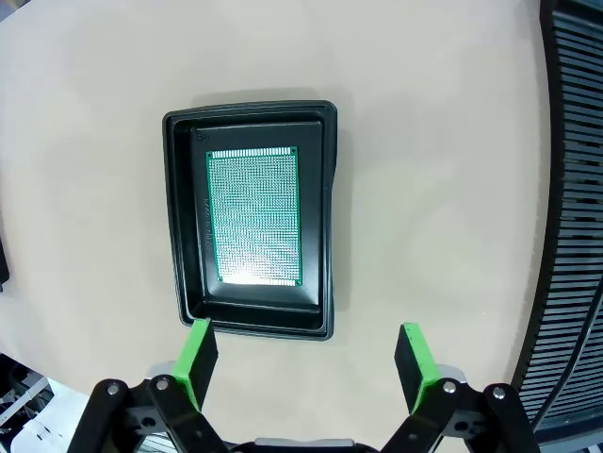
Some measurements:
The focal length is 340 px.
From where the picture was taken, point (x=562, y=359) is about 25 centimeters away.
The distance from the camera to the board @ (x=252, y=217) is 29 centimeters.
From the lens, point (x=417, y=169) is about 25 centimeters away.
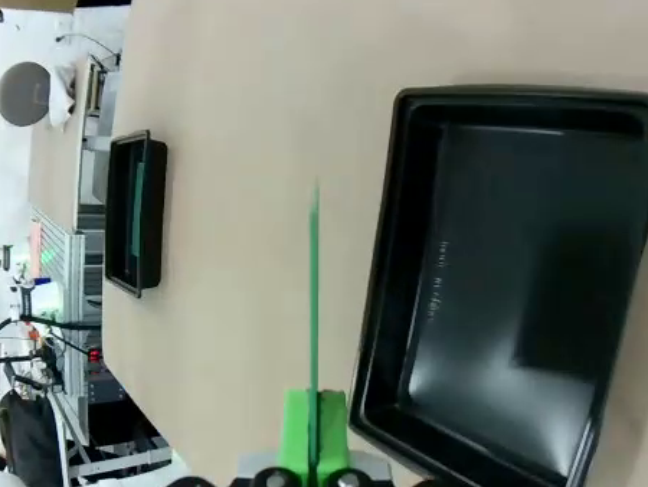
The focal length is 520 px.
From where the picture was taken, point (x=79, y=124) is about 148 centimeters away.
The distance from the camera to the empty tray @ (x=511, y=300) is 24 centimeters.
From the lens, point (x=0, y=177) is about 261 centimeters away.
